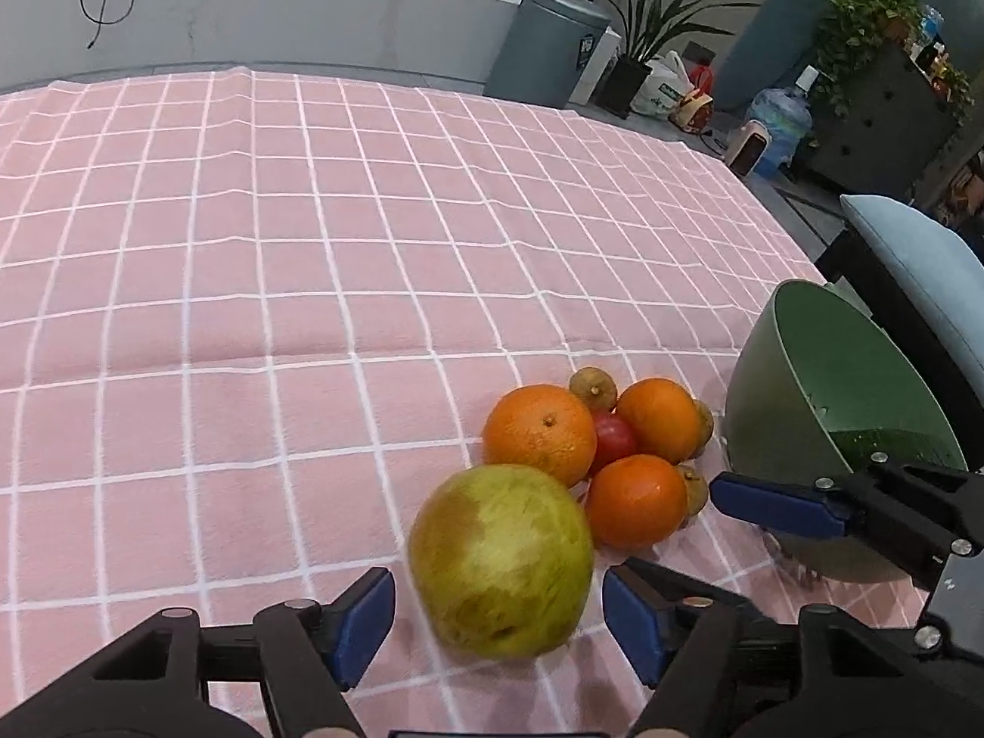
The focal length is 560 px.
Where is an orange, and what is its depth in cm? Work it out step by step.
Location: (543, 428)
Edges: (489, 415), (596, 447)
Apparent size = √((596 - 489)² + (447 - 415)²) = 112 px
Actual size ≈ 4.6 cm
Distance from the camera = focal length × actual size / apparent size = 560 × 4.6 / 112 = 23.0 cm
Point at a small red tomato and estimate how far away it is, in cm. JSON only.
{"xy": [615, 435], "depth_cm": 25.2}
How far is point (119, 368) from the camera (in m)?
0.20
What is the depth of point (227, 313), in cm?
23.6
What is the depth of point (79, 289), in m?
0.21
